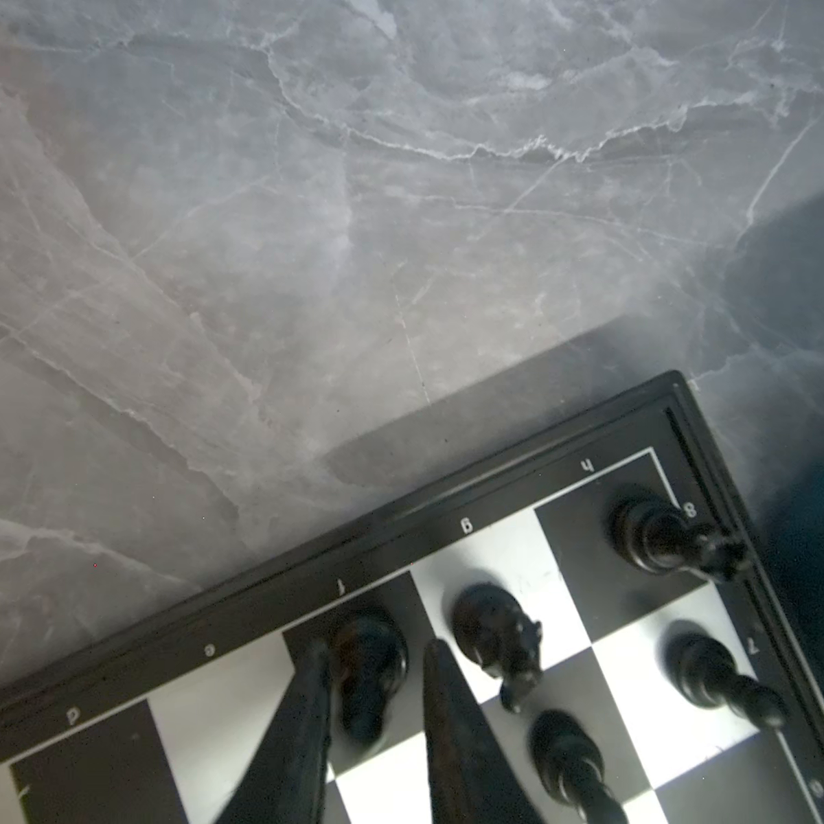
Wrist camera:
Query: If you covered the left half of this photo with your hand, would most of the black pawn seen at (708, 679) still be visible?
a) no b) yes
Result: b
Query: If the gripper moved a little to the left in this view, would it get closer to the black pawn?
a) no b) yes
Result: a
